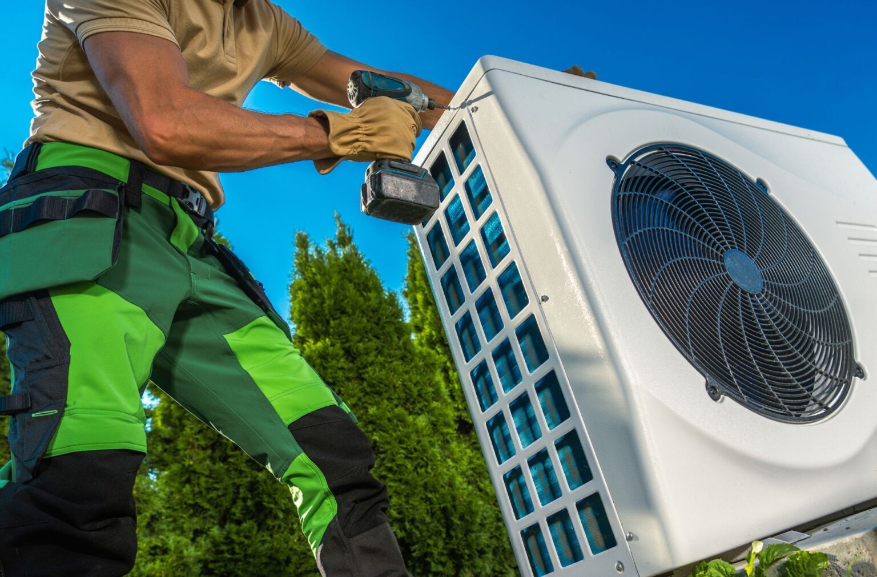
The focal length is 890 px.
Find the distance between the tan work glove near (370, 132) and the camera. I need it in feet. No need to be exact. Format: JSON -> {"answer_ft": 4}
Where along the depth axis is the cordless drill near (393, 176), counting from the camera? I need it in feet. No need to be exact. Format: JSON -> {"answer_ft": 4}
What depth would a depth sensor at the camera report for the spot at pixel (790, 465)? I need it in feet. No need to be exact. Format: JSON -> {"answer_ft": 4}
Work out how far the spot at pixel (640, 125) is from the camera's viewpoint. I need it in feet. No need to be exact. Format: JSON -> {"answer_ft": 5}
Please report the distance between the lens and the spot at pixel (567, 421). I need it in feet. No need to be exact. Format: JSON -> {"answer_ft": 4}
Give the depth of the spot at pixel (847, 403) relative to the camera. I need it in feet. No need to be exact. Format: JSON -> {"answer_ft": 5}
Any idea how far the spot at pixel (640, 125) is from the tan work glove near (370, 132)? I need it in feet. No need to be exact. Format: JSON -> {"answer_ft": 2}
